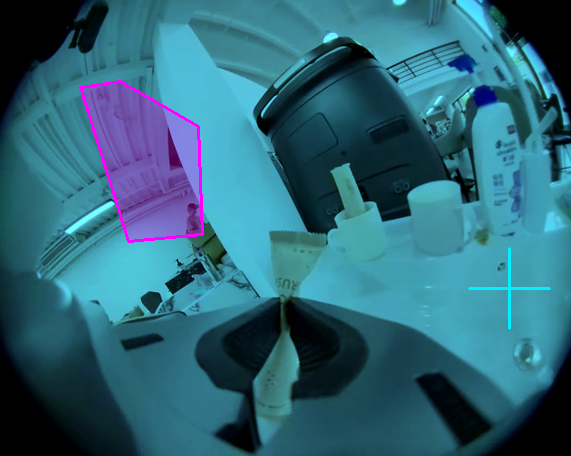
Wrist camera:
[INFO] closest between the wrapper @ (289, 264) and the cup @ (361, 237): The wrapper
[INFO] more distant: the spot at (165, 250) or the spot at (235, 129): The spot at (165, 250)
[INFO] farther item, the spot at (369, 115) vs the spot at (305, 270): The spot at (369, 115)
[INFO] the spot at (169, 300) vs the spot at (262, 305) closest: The spot at (262, 305)
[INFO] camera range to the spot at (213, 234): 1443 mm
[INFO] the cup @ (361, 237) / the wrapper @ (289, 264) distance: 175 mm
